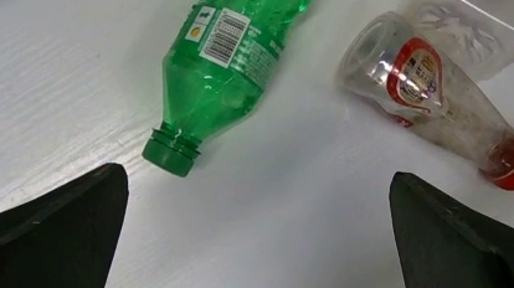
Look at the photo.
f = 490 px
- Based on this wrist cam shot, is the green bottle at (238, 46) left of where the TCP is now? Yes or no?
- yes
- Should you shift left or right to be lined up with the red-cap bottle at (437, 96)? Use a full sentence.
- For alignment with the red-cap bottle at (437, 96), the direction of travel is right.
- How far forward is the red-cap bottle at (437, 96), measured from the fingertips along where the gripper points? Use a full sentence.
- Ignoring sideways offset, the red-cap bottle at (437, 96) is ahead of the fingertips along the gripper's pointing direction by 4.6 inches.
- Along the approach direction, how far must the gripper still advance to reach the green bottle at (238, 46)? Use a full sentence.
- The approach-axis offset between the TCP and the green bottle at (238, 46) is 4.8 inches.
